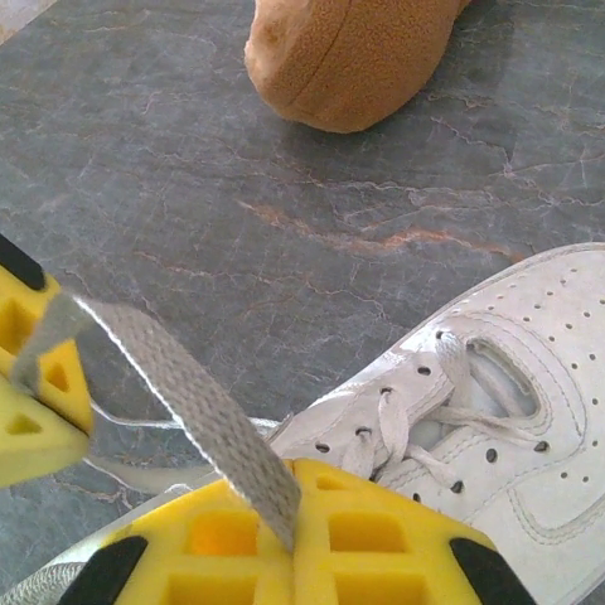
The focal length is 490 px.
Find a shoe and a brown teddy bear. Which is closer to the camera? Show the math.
Shoe: at (532, 415), depth ~ 13.5 cm
Brown teddy bear: at (335, 66), depth ~ 23.5 cm
Compare the depths: 13.5 < 23.5
Closer: shoe
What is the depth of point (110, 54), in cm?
40.6
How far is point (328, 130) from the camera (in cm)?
27.2
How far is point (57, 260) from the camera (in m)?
0.313
